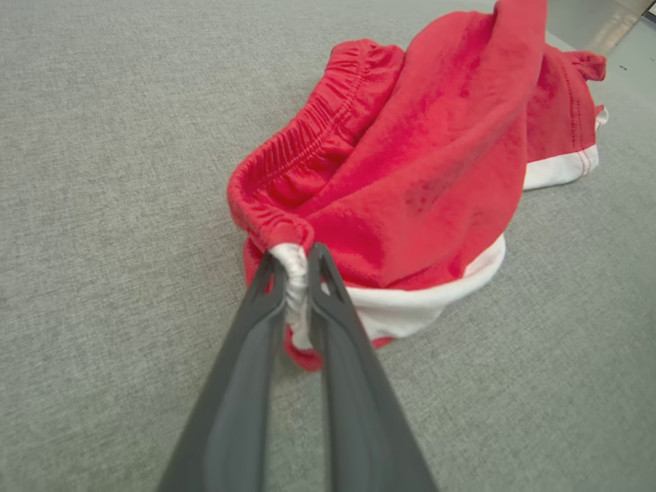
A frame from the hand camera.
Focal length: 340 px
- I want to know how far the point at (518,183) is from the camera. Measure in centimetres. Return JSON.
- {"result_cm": 17.8}
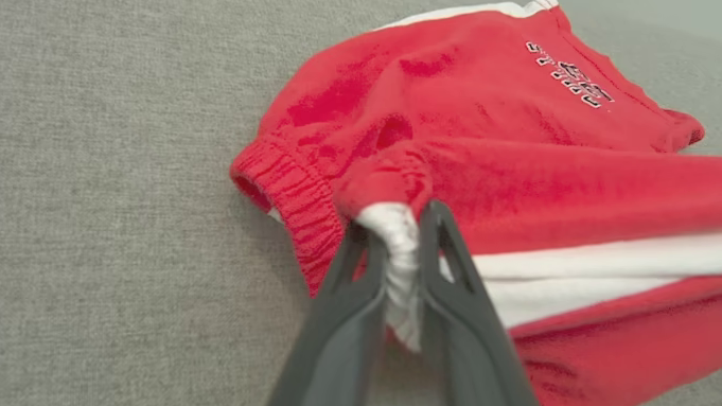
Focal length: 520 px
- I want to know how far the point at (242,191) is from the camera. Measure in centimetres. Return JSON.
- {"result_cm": 18.6}
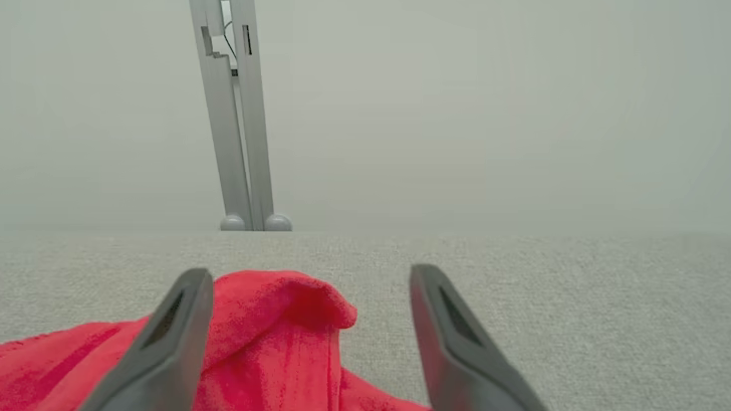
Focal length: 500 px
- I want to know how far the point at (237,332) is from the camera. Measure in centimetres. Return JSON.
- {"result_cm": 18.4}
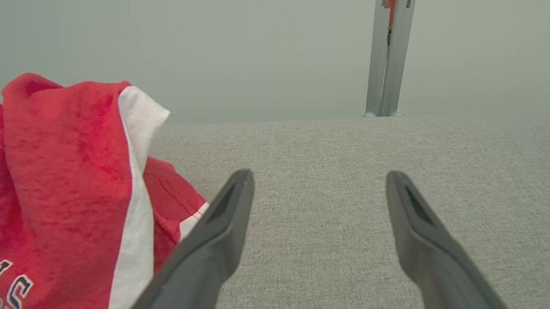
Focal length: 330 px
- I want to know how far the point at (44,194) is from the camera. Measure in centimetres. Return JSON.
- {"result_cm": 16.7}
